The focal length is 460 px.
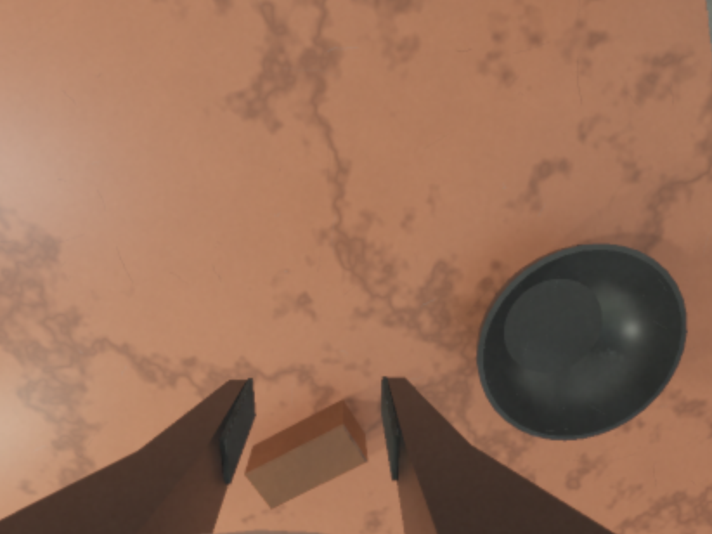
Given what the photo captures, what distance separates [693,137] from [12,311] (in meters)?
0.388

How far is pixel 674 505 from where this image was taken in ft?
1.011

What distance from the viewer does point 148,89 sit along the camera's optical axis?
244mm

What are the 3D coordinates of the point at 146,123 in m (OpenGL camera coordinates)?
(-0.106, 0.070, -0.247)

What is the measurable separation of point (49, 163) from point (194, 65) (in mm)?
91

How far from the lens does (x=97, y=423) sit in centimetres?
28.0

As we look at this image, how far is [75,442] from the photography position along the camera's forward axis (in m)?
0.282

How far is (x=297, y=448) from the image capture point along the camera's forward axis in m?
0.254

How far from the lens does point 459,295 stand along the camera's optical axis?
0.889 ft

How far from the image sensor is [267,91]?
24.6 cm

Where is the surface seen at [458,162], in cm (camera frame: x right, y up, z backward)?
(5.5, 5.4, -25.6)

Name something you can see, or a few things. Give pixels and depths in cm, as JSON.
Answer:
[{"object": "block", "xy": [307, 455], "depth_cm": 25.4}, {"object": "bowl", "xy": [581, 340], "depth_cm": 27.5}]

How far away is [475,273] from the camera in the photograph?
26.9 centimetres
